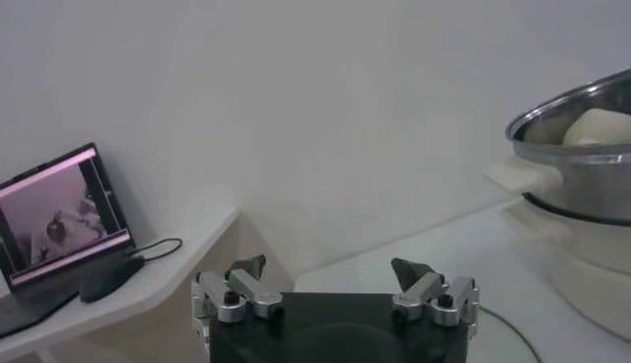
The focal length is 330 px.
(1) I'd like the distance from the camera to the mouse at (111, 279).
(A) 49.8 cm (B) 78.9 cm
Solution: (A)
(2) What's the distance to the laptop at (59, 211) from the camera position?
(A) 72.4 cm (B) 650.0 cm (C) 312.7 cm (D) 150.5 cm
Solution: (A)
(3) dist the baozi at (601, 126) to the laptop at (59, 211)?
(A) 23.9 cm (B) 11.8 cm (C) 99.0 cm (D) 48.7 cm
Solution: (C)
(4) What's the range from the camera to the baozi at (601, 126)?
(A) 82.9 cm (B) 38.2 cm (C) 390.7 cm (D) 180.0 cm
Solution: (B)
(5) How much greater is the camera distance to the spot at pixel (344, 39) than to the spot at pixel (523, 346)?
(A) 12.7 cm (B) 49.7 cm (C) 25.1 cm
Solution: (C)
(6) Find out if the spot at pixel (352, 151) is farther than 100 cm from the camera
(A) Yes (B) No
Solution: (B)
